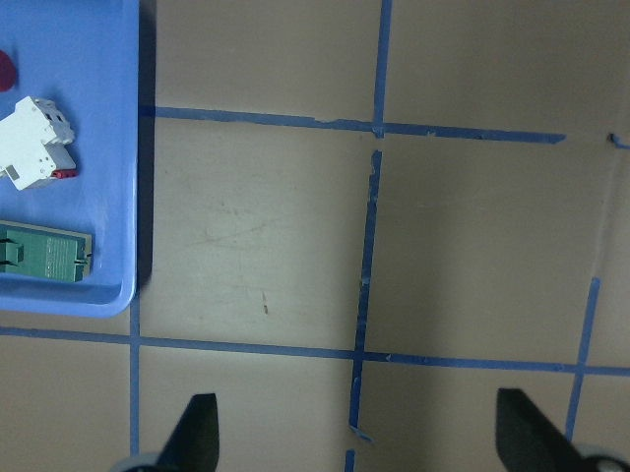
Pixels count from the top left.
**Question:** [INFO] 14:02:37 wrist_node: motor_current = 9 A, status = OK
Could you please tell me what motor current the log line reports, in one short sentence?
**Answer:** The log line reports a motor current of 9 A.

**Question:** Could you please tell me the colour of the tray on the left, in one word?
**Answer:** Blue

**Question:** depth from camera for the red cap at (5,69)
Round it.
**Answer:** approximately 43 cm

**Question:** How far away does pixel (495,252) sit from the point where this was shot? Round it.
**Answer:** approximately 47 cm

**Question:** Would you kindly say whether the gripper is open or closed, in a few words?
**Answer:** The gripper is open

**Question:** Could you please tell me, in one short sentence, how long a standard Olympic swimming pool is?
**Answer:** A standard Olympic swimming pool is 50 metres long.

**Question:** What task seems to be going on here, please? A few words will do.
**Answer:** Possibly picking or placing small parts

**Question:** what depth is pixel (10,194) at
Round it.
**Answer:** approximately 46 cm

